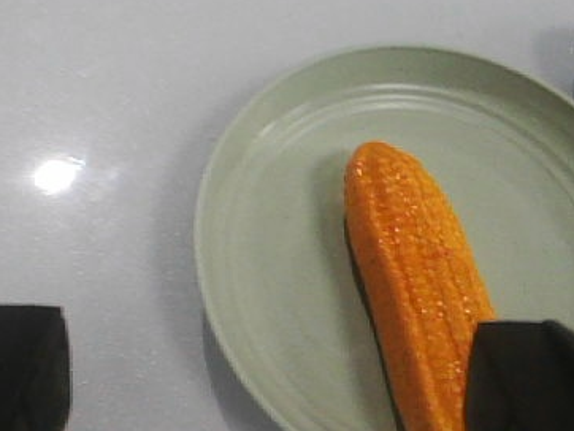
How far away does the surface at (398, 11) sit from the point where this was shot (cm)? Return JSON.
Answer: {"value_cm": 39.8}
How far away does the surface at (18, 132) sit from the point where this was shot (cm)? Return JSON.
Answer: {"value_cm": 33.4}
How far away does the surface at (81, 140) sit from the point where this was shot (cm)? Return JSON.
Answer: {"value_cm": 33.6}
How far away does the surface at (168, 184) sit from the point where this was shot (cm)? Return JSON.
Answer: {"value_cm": 33.2}
